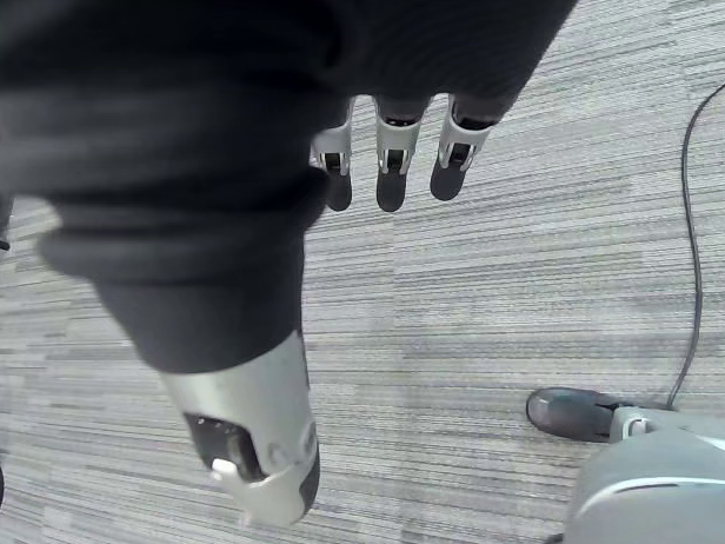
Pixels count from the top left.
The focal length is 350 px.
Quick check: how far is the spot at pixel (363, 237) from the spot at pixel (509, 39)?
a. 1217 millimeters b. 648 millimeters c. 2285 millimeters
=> b.
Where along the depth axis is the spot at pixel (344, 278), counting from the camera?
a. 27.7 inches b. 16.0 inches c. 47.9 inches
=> a.
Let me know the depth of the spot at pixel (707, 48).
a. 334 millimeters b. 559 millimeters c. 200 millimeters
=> b.
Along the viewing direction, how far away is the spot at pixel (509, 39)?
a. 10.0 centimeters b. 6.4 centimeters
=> b.
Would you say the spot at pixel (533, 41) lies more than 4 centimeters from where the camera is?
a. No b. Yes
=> b.
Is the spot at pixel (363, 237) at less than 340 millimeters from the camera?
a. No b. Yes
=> a.
